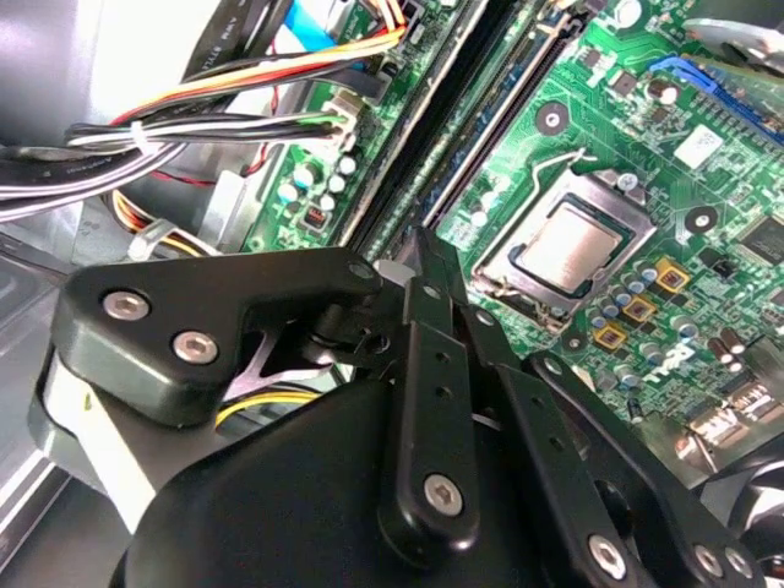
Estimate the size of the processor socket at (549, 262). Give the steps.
True size ≈ 6.5 cm
Edges: (509, 305), (616, 191)
Size in the image = √((616 − 509)² + (305 − 191)²) = 156 px
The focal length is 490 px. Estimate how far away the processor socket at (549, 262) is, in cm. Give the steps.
Depth = focal length × true size / size in the image = 490 × 6.5 / 156 = 20.4 cm
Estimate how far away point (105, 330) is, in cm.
6.7
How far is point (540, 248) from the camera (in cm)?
19.9
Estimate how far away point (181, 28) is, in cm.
18.6
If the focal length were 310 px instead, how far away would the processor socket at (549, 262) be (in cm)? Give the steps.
Depth = focal length × true size / size in the image = 310 × 6.5 / 156 = 12.9 cm
